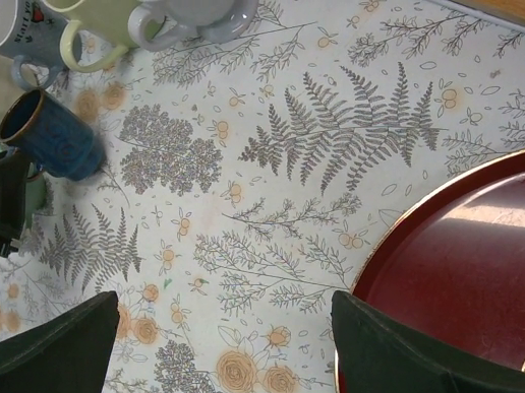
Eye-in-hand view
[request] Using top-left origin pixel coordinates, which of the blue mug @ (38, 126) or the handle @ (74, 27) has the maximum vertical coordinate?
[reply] The blue mug.
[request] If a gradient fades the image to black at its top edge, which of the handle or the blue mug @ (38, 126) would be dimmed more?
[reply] The handle.
